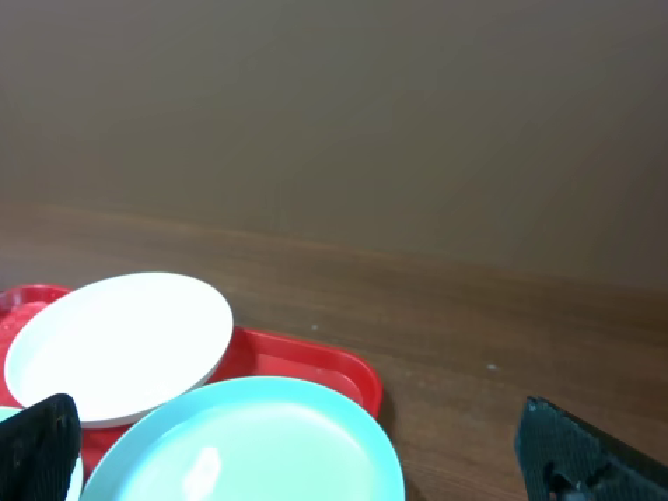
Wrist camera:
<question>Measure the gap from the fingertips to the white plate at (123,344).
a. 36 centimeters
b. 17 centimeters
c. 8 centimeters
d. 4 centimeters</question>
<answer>a</answer>
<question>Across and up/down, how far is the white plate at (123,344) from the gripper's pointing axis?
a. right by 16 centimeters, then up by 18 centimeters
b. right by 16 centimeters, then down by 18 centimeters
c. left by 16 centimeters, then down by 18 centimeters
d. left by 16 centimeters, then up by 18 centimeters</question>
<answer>c</answer>
